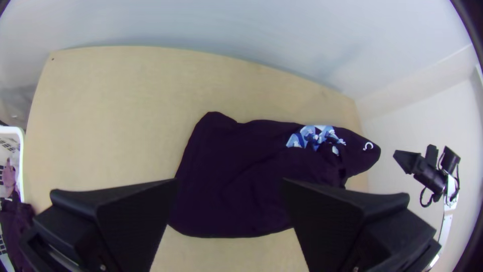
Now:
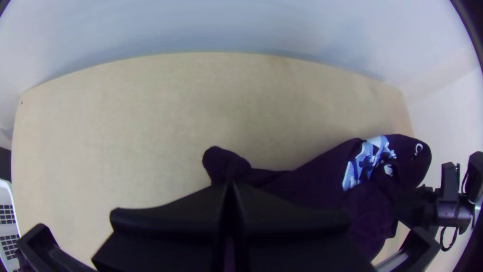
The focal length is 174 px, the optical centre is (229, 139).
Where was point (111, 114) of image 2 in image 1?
[150, 79]
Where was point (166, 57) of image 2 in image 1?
[189, 52]
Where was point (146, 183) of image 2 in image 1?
[171, 123]
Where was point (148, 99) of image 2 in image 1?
[177, 75]
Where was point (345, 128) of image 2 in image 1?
[297, 114]
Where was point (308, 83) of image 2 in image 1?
[274, 83]
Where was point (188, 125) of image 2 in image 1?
[201, 94]
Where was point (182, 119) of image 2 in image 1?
[197, 89]
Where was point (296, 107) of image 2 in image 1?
[264, 95]
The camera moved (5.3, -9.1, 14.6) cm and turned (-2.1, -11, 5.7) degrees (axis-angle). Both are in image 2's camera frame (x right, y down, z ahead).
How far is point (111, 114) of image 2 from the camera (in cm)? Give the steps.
Match in image 1: (150, 79)
Lens distortion: too large to triangulate
Depth by eye ≈ 20.5 cm
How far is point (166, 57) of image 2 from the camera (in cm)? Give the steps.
Match in image 1: (189, 52)
Lens distortion: too large to triangulate
Depth by eye ≈ 23.9 cm
